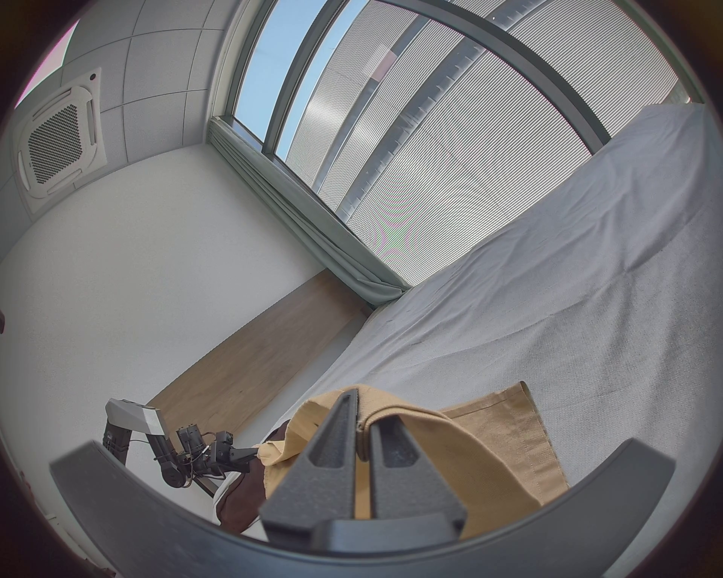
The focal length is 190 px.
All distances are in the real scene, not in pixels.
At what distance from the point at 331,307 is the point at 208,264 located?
0.840 m

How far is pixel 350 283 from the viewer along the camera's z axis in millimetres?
1289

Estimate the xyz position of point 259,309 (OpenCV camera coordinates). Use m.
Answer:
(-0.592, 0.118, 1.065)

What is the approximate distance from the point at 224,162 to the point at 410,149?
175.1 cm

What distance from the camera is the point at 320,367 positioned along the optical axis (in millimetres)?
1056

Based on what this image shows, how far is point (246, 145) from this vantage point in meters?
1.229

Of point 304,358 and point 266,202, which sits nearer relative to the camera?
point 304,358

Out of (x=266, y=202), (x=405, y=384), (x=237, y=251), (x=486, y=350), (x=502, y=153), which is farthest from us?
(x=266, y=202)

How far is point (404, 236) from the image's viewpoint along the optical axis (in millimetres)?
1122

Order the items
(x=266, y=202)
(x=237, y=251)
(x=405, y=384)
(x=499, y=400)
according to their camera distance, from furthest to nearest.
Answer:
(x=266, y=202), (x=237, y=251), (x=405, y=384), (x=499, y=400)

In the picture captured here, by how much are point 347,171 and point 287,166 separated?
620mm

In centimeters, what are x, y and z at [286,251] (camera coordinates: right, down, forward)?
(-52.8, -27.1, 134.0)

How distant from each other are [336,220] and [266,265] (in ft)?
1.796

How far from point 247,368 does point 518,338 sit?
1073 millimetres

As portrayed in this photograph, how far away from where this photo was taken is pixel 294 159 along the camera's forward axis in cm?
131.0

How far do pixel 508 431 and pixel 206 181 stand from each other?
2126mm

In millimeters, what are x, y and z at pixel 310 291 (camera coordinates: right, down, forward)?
(-331, 14, 1267)

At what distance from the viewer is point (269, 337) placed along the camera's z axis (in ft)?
3.288

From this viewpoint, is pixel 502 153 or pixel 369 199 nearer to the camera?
pixel 502 153

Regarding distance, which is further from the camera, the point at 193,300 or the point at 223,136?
the point at 223,136

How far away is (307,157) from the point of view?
124.4 cm

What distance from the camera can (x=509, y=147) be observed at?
623mm

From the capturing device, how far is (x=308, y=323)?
1.153m
